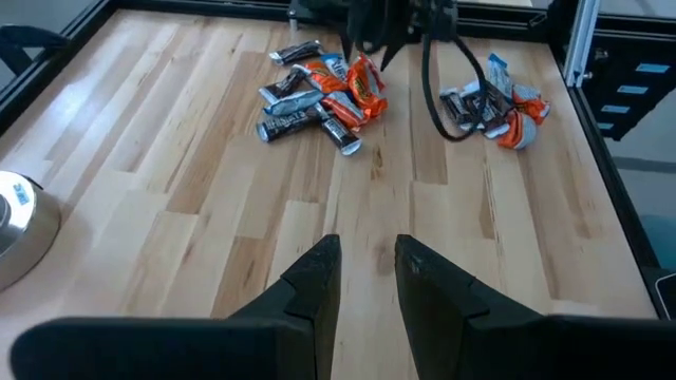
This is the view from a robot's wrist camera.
remaining stroke from fingertips to the orange-wrapped candy near 364,82:
14.9 inches
Camera frame vertical offset sign from the tool axis for the orange-wrapped candy near 364,82:
up
